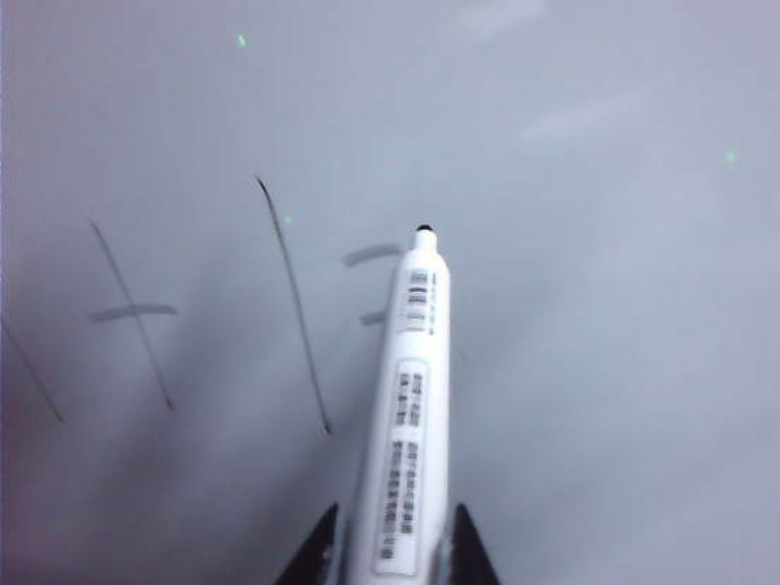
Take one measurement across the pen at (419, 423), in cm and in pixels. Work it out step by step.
Actual size ≈ 1.3 cm
Edges: (372, 415), (448, 429)
Size in the image = √((448 − 372)² + (429 − 415)²) = 77 px
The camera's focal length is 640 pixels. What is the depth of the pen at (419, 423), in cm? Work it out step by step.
Distance = focal length × actual size ÷ size in the image = 640 × 1.3 ÷ 77 = 10.8 cm
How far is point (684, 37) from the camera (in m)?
0.17
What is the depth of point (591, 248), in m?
0.21
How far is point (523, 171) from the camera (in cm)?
20.8
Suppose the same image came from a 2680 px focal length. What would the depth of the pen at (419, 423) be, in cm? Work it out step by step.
Distance = focal length × actual size ÷ size in the image = 2680 × 1.3 ÷ 77 = 45.2 cm
